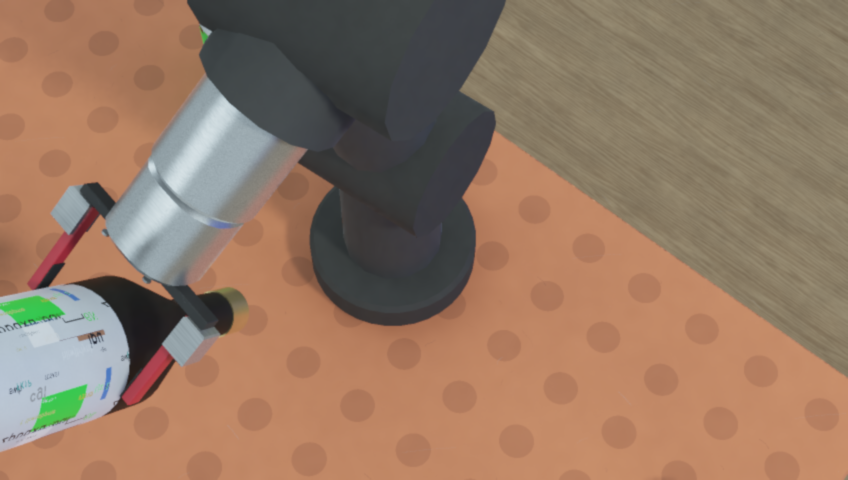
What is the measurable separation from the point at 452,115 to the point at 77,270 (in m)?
0.40

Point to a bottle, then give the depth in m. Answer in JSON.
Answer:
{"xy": [86, 350], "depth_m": 0.719}

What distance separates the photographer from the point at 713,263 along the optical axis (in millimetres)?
2160

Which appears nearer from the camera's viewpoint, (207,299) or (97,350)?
(97,350)

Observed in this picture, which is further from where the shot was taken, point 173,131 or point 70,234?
point 70,234

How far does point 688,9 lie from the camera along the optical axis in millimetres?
2378

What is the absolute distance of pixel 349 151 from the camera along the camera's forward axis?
0.94 meters

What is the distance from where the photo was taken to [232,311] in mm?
878

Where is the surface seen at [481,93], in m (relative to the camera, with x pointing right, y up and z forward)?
(0.094, 0.241, 2.297)

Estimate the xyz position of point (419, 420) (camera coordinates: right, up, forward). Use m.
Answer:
(-0.004, -0.145, 1.126)

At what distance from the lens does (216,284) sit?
1178 millimetres

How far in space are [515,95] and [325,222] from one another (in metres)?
1.17

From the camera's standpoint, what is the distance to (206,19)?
0.66 m

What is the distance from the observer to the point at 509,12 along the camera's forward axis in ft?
7.78

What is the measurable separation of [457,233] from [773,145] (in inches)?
48.32

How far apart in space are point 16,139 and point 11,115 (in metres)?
0.03

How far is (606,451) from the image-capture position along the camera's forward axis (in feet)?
3.66

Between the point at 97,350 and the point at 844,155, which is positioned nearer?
the point at 97,350
